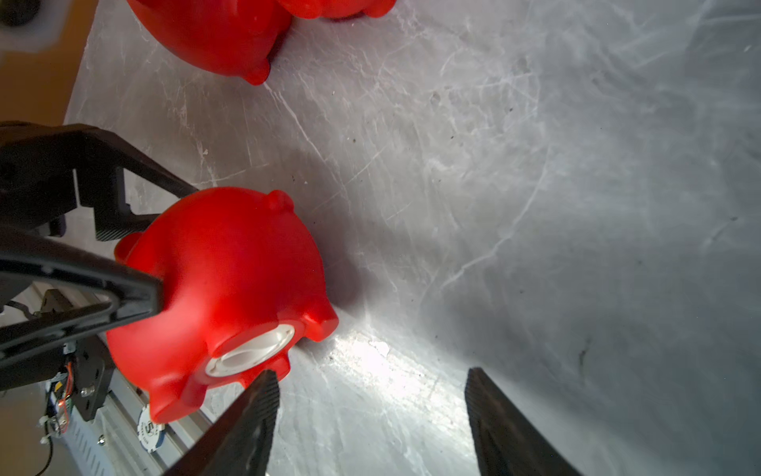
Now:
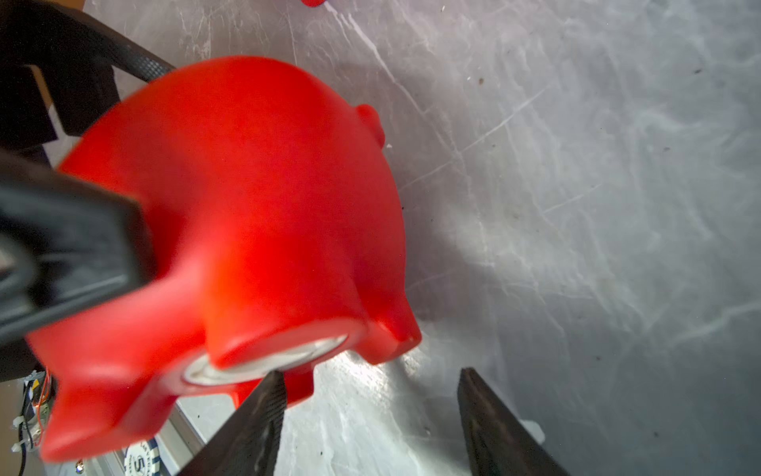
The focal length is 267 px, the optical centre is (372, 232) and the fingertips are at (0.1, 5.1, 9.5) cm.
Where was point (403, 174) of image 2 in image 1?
[314, 200]
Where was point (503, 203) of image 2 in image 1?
[367, 216]
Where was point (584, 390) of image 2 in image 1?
[406, 319]
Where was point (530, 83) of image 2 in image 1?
[378, 142]
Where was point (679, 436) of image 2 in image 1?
[445, 335]
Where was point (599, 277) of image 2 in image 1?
[411, 255]
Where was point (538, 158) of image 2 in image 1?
[383, 187]
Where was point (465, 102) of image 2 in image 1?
[346, 154]
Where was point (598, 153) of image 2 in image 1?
[410, 184]
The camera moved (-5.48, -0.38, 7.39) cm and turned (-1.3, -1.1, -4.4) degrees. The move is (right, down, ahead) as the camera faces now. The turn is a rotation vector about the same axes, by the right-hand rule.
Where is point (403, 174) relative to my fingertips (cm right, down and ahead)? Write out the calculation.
Match in image 1: (314, 200)
Lens distortion: small
Without the rotation = (314, 200) rotated by (1.3, 1.1, 4.4) degrees = (322, 190)
Parallax in x = 322 - 403 = -81 px
Pixels from centre = 322 - 372 = -50 px
Depth = (focal length * move right - pixels from centre * move ahead) / parallax = (267 * (-5.48) - (-50) * 7.39) / (-81) = (-1463.16 - (-369.5)) / (-81) = -1093.66 / (-81) = 13.5 cm
Right of the camera = (x - centre x) * depth / focal length = (403 - 372) * 13.5 / 267 = 1.6 cm
Down from the camera = (y - centre y) * depth / focal length = (174 - 232) * 13.5 / 267 = -2.9 cm
From the fingertips = (right, down, depth) - fingertips = (1.6, -2.9, 13.5) - (0.1, 5.1, 9.5) = (1.5, -8.0, 4.0) cm
Is that point where the fingertips would close? no
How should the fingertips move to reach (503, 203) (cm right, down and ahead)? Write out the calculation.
Match in image 1: (367, 216)
Lens distortion: small
Without the rotation = (367, 216) rotated by (1.3, 1.1, 4.4) degrees = (374, 210)
Parallax in x = 374 - 503 = -129 px
Pixels from centre = 374 - 372 = 2 px
Depth = (focal length * move right - pixels from centre * move ahead) / parallax = (267 * (-5.48) - 2 * 7.39) / (-129) = (-1463.16 - 14.78) / (-129) = -1477.94 / (-129) = 11.5 cm
Right of the camera = (x - centre x) * depth / focal length = (503 - 372) * 11.5 / 267 = 5.6 cm
Down from the camera = (y - centre y) * depth / focal length = (203 - 232) * 11.5 / 267 = -1.2 cm
From the fingertips = (right, down, depth) - fingertips = (5.6, -1.2, 11.5) - (0.1, 5.1, 9.5) = (5.5, -6.3, 2.0) cm
Is that point where the fingertips would close? no
